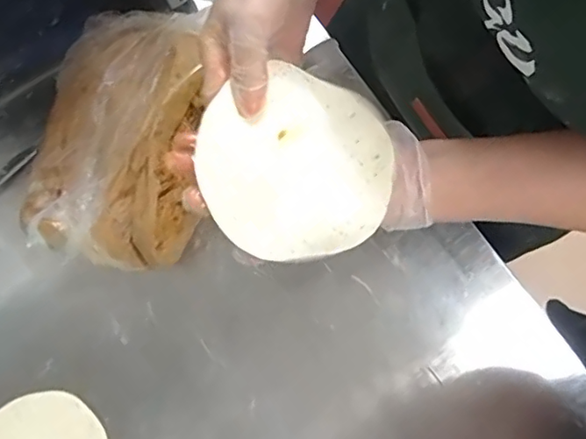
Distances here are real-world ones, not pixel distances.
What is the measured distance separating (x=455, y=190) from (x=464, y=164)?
0.065 ft

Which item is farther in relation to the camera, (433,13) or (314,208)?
(433,13)

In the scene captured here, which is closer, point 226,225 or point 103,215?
point 226,225

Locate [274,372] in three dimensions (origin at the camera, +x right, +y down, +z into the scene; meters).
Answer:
(-0.019, 0.149, 0.586)

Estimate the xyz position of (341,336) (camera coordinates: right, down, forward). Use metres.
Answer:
(0.049, 0.116, 0.591)

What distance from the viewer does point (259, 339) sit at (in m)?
0.591

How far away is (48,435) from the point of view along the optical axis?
0.574 metres

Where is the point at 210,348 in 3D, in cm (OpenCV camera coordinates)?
(-8.3, 12.6, 58.7)

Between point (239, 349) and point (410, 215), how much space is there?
269 mm

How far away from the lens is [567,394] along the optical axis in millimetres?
582

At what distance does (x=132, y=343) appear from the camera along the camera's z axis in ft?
1.909

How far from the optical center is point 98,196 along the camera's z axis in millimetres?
504

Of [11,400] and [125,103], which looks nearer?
[125,103]

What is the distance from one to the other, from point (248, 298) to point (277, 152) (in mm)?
249

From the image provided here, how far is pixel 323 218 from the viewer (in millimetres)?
381

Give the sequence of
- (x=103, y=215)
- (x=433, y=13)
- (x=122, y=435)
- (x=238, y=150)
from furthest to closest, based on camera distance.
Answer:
(x=122, y=435) > (x=103, y=215) > (x=433, y=13) > (x=238, y=150)

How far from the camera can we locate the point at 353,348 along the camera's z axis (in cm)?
58.9

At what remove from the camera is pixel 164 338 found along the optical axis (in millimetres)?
585

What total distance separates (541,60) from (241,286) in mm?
378

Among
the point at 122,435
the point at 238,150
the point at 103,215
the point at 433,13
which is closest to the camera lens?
the point at 238,150

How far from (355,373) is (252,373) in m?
0.103

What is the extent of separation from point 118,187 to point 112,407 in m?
0.218

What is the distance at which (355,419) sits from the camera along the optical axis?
57.8cm
